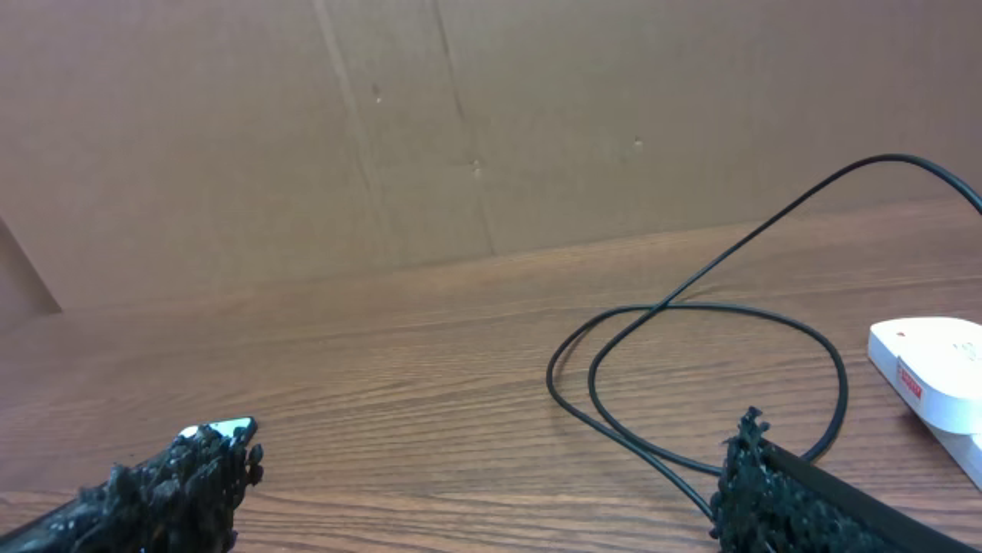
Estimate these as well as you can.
What forward advance puts the fingertips level with the white adapter?
[1] 95mm [2] 135mm
[2]
How far laterally do the gripper fingers have to travel to be aligned with the white adapter?
[1] 226mm left [2] 226mm right
[2]
